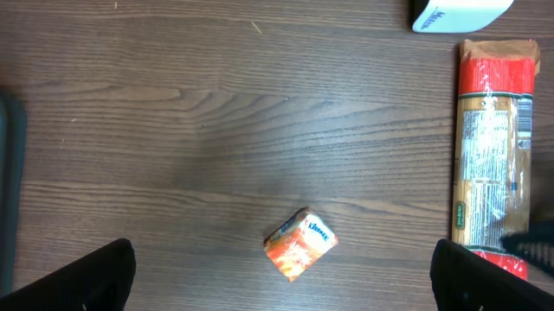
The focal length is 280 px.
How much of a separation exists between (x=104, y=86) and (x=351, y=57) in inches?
12.07

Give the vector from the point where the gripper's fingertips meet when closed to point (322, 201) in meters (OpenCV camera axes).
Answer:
(0.055, 0.023, 0.256)

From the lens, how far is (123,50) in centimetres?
34.3

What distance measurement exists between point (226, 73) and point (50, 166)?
0.25 meters

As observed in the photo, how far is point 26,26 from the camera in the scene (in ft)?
1.12

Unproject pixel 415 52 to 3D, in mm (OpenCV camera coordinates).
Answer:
(170, -130, 348)

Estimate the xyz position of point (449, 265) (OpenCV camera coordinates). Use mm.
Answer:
(48, 31, 79)

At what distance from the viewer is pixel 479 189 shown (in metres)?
0.33

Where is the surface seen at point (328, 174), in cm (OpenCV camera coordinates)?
(6.2, 2.3, 35.0)

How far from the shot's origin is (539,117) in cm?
35.2

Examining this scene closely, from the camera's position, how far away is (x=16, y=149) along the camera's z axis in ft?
1.12

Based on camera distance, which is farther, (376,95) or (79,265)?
(376,95)

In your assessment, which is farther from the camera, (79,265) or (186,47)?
(186,47)

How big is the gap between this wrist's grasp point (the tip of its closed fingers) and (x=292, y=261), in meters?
0.25

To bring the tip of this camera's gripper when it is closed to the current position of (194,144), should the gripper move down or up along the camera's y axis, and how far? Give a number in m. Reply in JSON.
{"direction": "up", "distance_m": 0.049}

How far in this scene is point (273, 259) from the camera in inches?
12.96

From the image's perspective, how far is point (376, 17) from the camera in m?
0.35

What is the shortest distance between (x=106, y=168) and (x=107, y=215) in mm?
60

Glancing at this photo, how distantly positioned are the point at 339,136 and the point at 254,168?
112 mm

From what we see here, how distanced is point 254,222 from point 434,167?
0.24 meters

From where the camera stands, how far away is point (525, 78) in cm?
32.0

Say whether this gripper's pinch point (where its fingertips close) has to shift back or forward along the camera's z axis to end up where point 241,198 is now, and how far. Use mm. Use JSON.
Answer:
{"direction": "forward", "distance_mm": 254}

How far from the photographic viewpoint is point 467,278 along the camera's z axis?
72 mm

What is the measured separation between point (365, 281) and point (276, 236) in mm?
129
